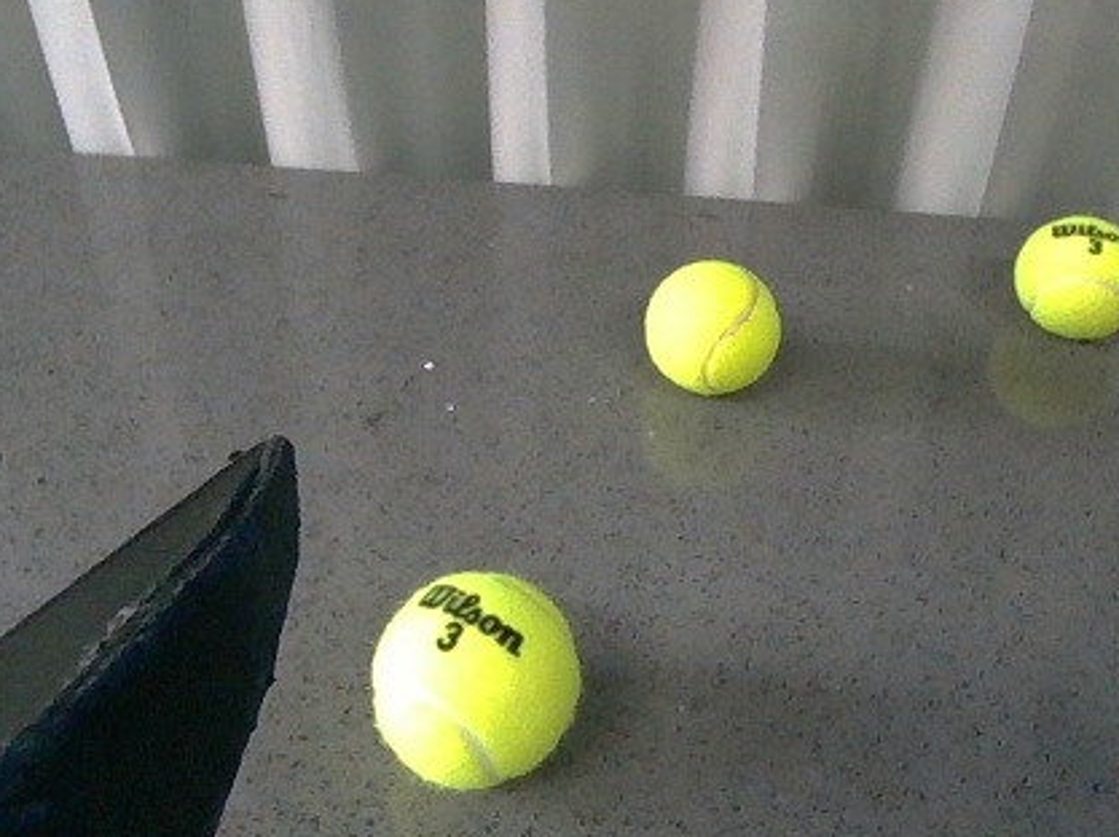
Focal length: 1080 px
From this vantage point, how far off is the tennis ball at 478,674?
That's 32.9 cm.
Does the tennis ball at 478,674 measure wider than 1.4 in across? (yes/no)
yes
